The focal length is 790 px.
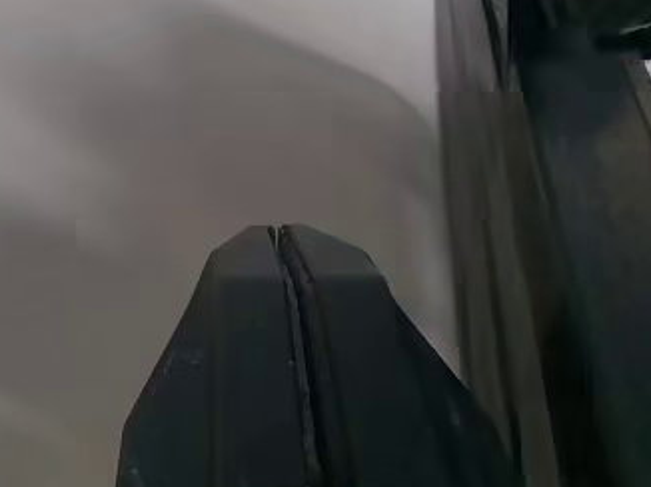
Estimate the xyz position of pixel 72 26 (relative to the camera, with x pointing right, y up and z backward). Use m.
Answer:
(-0.056, 0.048, -0.166)

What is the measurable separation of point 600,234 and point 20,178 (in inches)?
3.69

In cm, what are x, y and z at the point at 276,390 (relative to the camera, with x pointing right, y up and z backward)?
(-0.4, -1.2, -6.4)

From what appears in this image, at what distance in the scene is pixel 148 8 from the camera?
186 mm

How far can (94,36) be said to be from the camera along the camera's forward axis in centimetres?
16.8

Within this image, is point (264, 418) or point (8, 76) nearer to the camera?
point (264, 418)

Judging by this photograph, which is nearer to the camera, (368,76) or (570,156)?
(570,156)

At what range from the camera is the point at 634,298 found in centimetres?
9.4

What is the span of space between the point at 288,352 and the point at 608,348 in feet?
0.13

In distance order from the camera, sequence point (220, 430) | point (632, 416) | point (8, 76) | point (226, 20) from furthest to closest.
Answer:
point (226, 20) → point (8, 76) → point (632, 416) → point (220, 430)

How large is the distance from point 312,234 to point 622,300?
35 millimetres

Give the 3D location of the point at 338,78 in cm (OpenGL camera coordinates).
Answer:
(0.3, 4.5, -21.5)

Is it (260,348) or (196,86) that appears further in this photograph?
(196,86)

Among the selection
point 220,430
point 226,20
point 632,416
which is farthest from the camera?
point 226,20

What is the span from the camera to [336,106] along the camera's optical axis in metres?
0.21

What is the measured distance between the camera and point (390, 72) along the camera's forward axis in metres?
0.23

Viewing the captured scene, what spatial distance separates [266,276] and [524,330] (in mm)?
41

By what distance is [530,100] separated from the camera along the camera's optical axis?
11.9cm

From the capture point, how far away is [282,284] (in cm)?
7.5

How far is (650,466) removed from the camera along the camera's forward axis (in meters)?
0.08

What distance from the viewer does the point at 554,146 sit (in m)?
0.11
